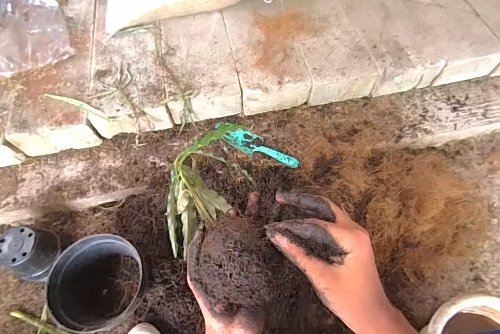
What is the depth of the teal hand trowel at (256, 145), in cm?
81.6
